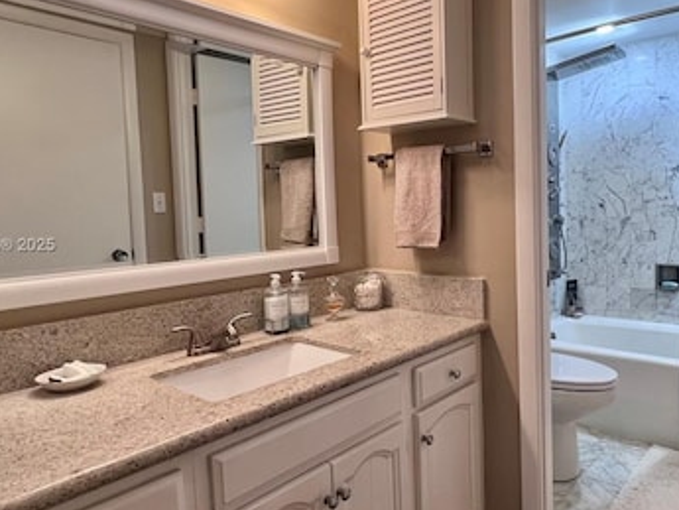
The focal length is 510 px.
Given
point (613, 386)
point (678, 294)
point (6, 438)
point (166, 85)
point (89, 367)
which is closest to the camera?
point (6, 438)

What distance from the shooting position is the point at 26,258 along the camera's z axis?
53.7 inches

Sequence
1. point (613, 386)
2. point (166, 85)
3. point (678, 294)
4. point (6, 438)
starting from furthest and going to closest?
point (678, 294)
point (613, 386)
point (166, 85)
point (6, 438)

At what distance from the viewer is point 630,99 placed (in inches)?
110

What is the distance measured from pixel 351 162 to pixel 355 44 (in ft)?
1.50

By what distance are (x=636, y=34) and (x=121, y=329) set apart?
114 inches

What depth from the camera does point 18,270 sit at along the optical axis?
4.44 ft

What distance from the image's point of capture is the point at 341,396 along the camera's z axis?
1276mm

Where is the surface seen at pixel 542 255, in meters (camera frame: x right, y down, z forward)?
(0.67, 0.00, 1.57)

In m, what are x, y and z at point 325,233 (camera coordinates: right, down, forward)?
(-0.03, -0.08, 1.95)

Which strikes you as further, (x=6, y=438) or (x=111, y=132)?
(x=111, y=132)

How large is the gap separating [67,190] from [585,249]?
2821mm

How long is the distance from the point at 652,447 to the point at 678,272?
1073 mm

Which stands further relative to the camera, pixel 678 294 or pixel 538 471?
pixel 678 294

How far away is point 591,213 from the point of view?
303 centimetres

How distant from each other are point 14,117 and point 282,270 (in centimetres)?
84

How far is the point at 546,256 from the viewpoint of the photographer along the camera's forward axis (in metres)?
1.59

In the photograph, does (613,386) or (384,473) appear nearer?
(384,473)

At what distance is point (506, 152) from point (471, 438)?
0.98m

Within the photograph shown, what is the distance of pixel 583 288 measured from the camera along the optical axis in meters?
3.11

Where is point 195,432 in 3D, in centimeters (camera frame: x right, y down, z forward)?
(-25, 32, 100)

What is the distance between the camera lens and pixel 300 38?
178 centimetres

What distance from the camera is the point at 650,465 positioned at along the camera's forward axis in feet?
6.86
